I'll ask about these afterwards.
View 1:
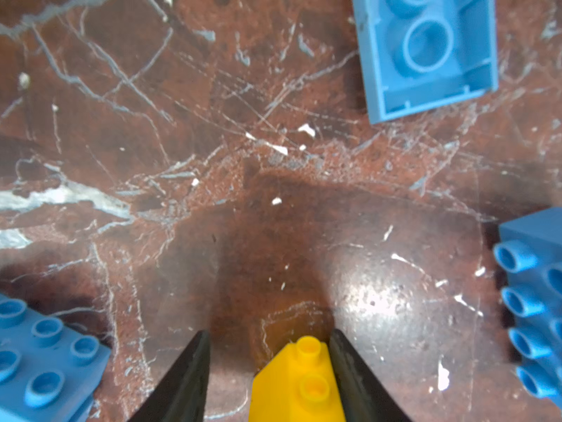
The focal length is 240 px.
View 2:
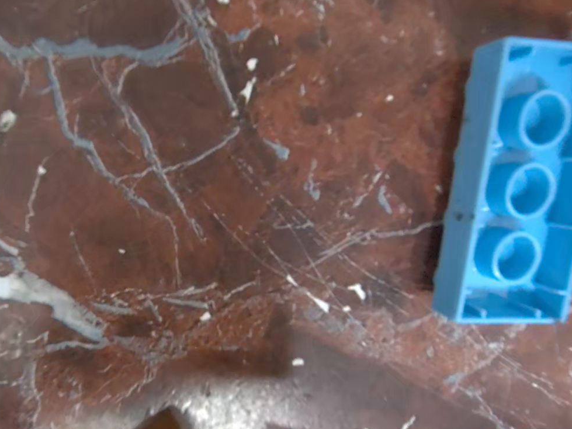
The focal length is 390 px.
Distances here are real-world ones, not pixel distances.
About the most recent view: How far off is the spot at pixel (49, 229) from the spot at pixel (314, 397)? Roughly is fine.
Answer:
Around 88 millimetres
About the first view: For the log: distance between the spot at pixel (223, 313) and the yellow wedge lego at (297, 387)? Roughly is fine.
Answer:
Around 37 millimetres
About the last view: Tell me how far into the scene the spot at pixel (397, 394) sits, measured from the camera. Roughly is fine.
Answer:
Around 129 millimetres
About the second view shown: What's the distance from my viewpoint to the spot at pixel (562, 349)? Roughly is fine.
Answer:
Around 148 millimetres
